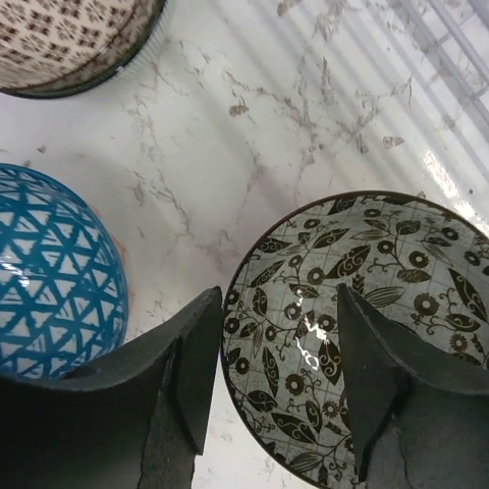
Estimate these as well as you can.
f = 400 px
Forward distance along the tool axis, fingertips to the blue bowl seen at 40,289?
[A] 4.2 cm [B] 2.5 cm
A
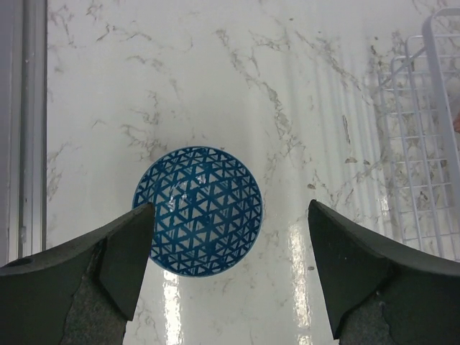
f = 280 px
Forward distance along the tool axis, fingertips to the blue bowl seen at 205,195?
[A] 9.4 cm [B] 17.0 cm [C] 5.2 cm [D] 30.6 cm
A
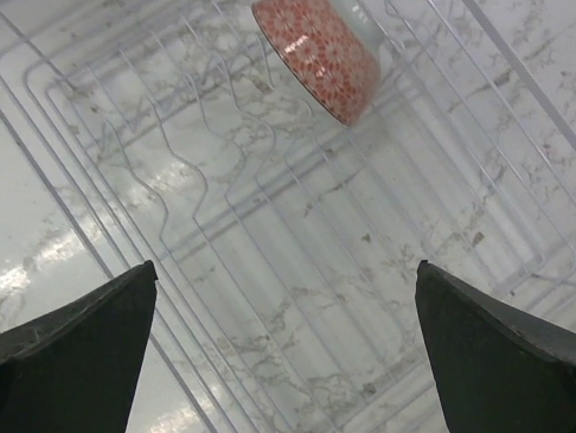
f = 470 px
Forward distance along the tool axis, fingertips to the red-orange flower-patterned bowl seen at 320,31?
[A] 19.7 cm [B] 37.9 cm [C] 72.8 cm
A
